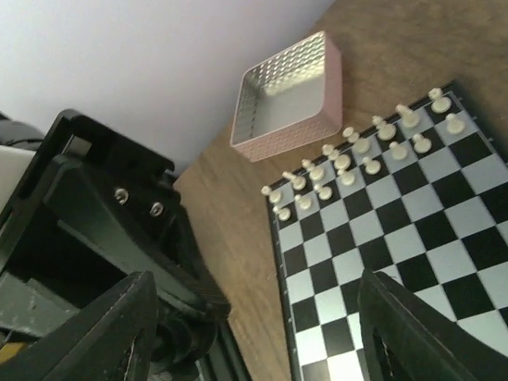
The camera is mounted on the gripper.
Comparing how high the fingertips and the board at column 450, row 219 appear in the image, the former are lower.
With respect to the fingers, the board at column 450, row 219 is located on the right.
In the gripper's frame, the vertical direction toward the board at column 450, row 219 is down.
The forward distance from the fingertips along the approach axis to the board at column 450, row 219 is 213 millimetres.
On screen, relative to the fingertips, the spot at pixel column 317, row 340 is lower.
